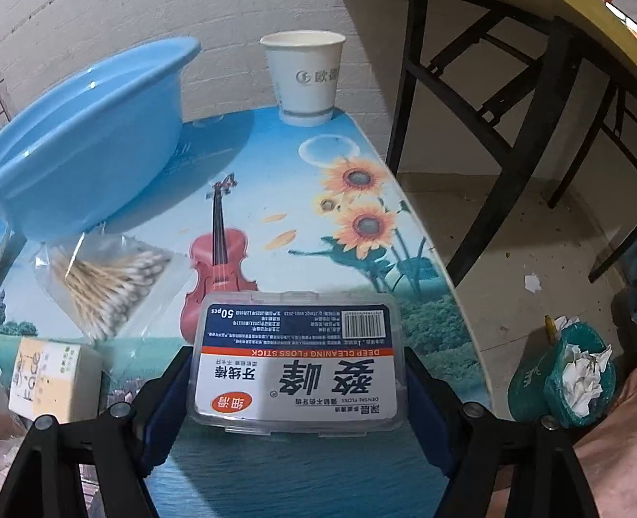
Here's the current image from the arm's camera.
the blue basin at x=74, y=152 depth estimate (cm) = 11.7
lens-to-floss box at x=299, y=363 distance (cm) = 9.6
depth to the swab bag at x=113, y=286 (cm) = 13.7
the spot at pixel x=261, y=351 depth (from camera) (cm) = 9.8
measured depth of the spot at pixel x=433, y=127 (cm) = 80.6
